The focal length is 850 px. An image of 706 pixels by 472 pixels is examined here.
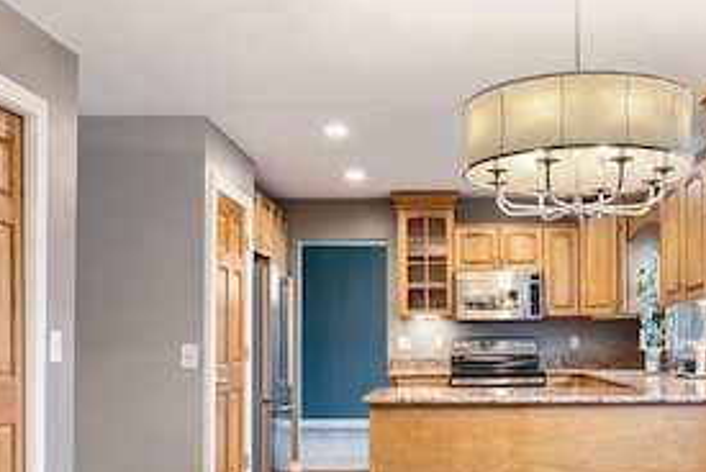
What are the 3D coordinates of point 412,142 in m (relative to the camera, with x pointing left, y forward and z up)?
(-0.37, 5.18, 0.55)

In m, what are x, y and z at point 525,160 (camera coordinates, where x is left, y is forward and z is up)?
(-0.58, 2.82, 0.25)

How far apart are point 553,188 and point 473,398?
0.89 m

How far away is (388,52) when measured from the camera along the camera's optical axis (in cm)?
366

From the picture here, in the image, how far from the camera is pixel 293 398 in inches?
269

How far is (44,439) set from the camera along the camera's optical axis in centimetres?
346

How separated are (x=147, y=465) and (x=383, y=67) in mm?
2450

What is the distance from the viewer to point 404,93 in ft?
13.8

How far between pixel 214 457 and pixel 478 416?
2011 mm

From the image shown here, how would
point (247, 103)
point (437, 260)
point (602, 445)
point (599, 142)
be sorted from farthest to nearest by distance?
point (437, 260)
point (247, 103)
point (602, 445)
point (599, 142)

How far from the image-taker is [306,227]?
23.5 feet

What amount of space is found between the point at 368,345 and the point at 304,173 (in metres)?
4.42

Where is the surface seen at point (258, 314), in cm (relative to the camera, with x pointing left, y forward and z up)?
(61, 573, -53)

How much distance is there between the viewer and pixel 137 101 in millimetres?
4541

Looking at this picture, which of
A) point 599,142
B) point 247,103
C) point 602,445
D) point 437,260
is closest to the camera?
point 599,142

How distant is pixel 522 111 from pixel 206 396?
280 centimetres

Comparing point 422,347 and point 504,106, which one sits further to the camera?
point 422,347

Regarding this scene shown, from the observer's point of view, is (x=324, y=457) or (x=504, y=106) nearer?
(x=504, y=106)

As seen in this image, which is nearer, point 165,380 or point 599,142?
point 599,142

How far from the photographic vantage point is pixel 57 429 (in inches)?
141

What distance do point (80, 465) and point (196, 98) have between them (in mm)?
2038

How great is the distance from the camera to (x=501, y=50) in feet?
11.7

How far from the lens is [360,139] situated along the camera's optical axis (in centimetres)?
514
